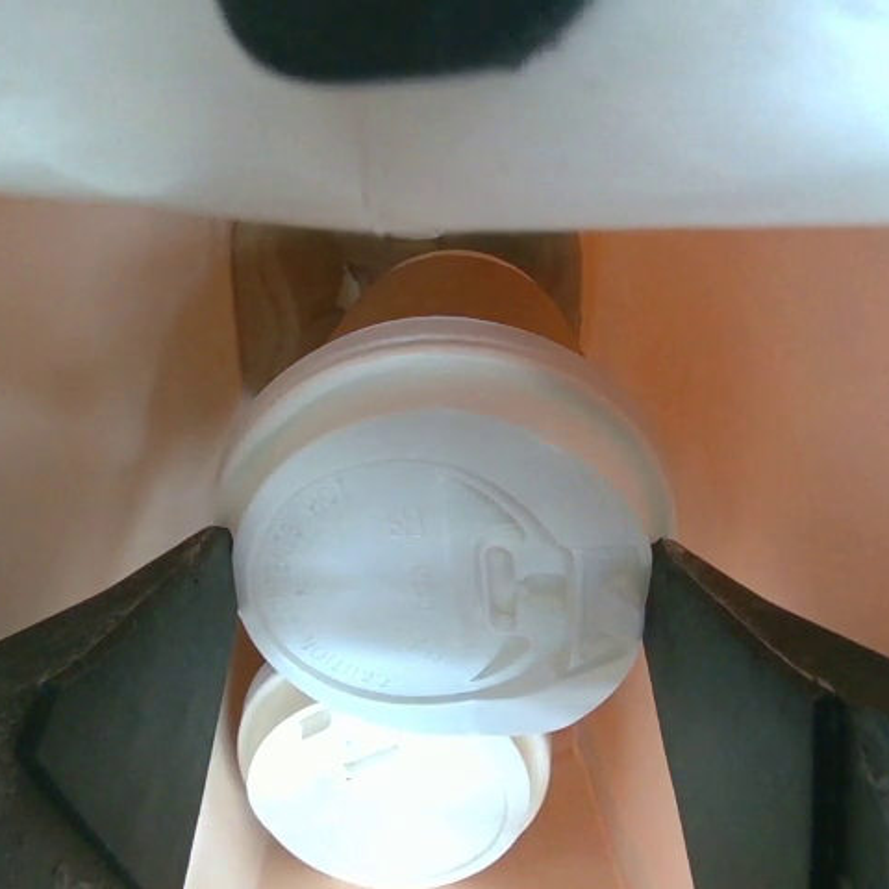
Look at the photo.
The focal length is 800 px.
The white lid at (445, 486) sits 0.02 m from the gripper's fingertips.
